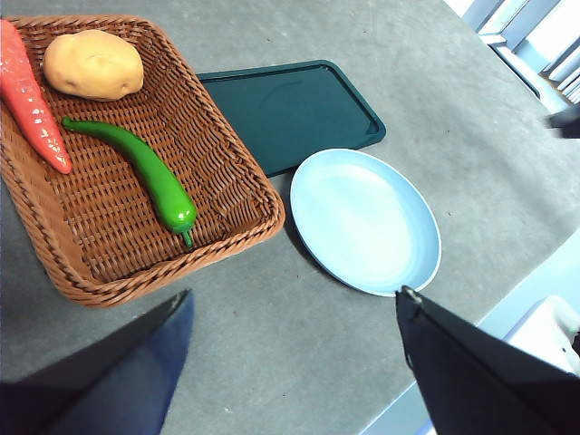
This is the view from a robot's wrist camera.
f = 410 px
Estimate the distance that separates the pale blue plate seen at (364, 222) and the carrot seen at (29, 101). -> 36.1 cm
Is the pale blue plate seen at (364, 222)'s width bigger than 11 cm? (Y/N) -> Y
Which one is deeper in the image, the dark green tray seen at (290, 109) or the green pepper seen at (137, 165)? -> the dark green tray
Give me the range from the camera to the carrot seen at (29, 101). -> 35.4 cm
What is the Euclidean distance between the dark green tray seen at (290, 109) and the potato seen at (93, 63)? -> 24.4 cm
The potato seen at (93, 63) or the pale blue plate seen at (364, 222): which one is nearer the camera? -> the potato
